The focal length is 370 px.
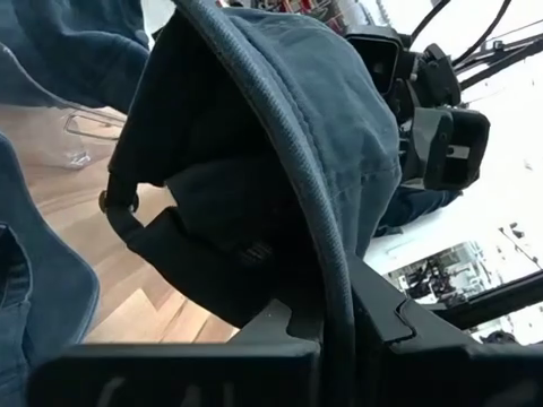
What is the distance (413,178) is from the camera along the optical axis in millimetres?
270

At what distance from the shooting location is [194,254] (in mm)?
133

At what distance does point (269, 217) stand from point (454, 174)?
217 millimetres

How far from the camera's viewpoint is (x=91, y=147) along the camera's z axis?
0.444 meters

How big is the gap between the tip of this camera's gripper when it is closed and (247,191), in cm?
4.1

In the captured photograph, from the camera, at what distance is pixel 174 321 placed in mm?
431

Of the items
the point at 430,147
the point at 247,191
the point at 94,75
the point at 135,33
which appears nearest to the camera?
the point at 247,191

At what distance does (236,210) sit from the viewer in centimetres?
12.8

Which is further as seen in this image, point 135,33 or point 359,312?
point 135,33

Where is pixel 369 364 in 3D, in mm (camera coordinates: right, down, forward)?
(19, 31, 69)

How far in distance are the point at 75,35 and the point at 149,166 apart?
264 mm

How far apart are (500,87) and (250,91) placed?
4.522 meters

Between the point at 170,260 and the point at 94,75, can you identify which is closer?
the point at 170,260

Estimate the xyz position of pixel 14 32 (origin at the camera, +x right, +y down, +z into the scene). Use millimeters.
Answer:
(-209, -140, 314)

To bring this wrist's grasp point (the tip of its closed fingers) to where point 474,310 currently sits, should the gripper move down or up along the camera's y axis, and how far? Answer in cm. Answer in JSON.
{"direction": "down", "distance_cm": 14.7}

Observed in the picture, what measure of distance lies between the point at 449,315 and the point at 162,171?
55.7 centimetres

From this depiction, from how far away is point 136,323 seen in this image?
0.379 meters

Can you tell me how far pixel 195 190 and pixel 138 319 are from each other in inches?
11.89

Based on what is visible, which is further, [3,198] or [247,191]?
[3,198]

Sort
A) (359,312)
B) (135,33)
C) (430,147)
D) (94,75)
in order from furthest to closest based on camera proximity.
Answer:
(135,33) → (94,75) → (430,147) → (359,312)

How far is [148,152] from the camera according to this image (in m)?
0.140

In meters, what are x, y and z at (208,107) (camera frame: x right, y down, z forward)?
(-0.022, -0.034, 0.131)

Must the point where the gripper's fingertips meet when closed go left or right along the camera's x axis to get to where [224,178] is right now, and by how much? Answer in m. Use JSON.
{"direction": "left", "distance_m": 0.035}

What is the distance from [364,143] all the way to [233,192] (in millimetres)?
48

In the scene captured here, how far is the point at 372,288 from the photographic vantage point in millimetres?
78

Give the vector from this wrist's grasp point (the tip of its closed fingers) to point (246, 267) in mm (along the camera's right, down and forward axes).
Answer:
(-27, 2, 20)

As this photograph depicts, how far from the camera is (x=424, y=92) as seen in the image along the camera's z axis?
33.6cm
